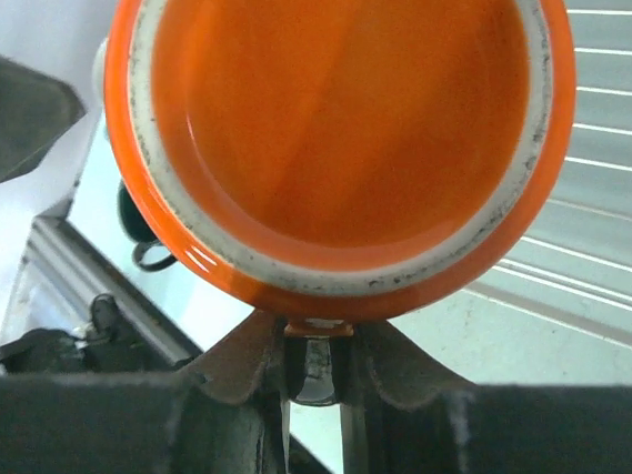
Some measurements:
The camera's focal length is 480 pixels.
Prompt: Work out whether the surface at <67, 298> or the surface at <302, 13> is the more distant one. Reply in plain English.
Response: Measured from the camera, the farther of the surface at <67, 298> and the surface at <302, 13> is the surface at <67, 298>.

Prompt: Depth estimate for the surface at <495, 22>, please. Use cm. Reply in plain English.
Response: Judging by eye, the surface at <495, 22> is 8.5 cm from the camera.

Prompt: Calculate the distance from the surface at <478, 243> to the surface at <389, 215>. Use cm. Reply in plain English.
Response: The segment joining the surface at <478, 243> and the surface at <389, 215> has a length of 1.7 cm.

Prompt: Please report the distance between the lens and the surface at <478, 243>. Use cm. Reply in plain English.
Response: The depth of the surface at <478, 243> is 8.3 cm.

Prompt: Depth ordering question: the surface at <389, 215> in front of the surface at <572, 333> relative to the camera? Yes or no?
Response: yes

